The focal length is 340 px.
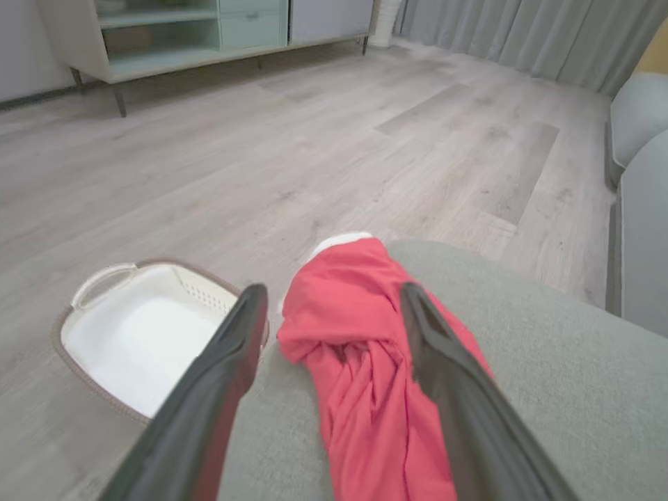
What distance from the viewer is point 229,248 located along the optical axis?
88.9 centimetres

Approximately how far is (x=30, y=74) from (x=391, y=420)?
75.26 inches

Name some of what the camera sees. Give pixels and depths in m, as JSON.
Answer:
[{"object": "garment", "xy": [367, 368], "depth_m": 0.236}, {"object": "white basket", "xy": [143, 334], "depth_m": 0.582}, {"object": "wooden floor", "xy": [234, 153], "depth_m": 1.265}]

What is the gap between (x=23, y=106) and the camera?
4.537ft

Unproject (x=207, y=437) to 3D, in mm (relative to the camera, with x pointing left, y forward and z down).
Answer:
(24, 61, 35)

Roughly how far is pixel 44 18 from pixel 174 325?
1.505 m

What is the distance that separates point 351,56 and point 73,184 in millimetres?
2210

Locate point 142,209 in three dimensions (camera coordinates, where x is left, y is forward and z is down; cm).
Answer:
(54.8, 96.7, -11.8)

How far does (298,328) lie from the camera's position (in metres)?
0.262

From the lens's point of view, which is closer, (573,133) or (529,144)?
(529,144)

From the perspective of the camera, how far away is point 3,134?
119.8cm

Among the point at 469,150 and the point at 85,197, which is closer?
the point at 85,197

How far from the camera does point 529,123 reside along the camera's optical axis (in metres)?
1.952

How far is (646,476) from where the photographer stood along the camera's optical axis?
0.216 meters

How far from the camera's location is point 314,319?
0.881ft

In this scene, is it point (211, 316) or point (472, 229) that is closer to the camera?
point (211, 316)

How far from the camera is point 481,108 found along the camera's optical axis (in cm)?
204.2

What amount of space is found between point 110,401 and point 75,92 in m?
1.660
